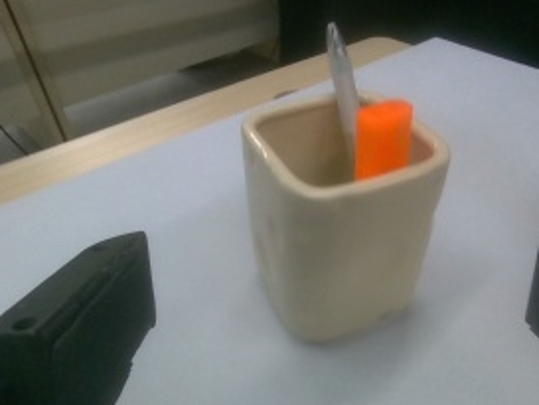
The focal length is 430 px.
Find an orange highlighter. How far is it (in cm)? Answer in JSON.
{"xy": [384, 119], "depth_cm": 17.2}
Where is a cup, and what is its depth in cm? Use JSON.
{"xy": [340, 228], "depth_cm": 17.8}
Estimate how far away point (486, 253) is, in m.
0.291
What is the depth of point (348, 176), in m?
0.259
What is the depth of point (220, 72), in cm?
203.9
